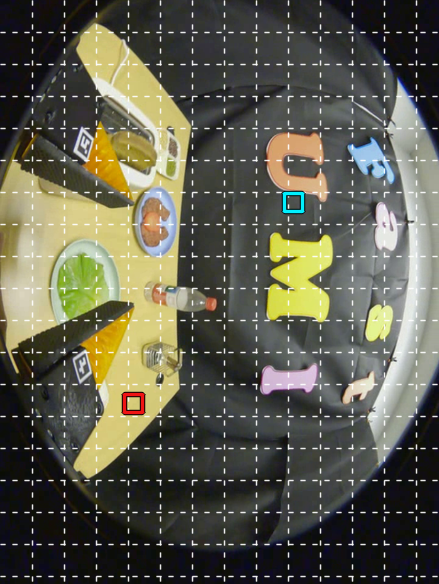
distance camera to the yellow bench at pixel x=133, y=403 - 478 mm
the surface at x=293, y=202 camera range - 672 mm
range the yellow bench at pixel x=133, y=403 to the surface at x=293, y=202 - 974 mm
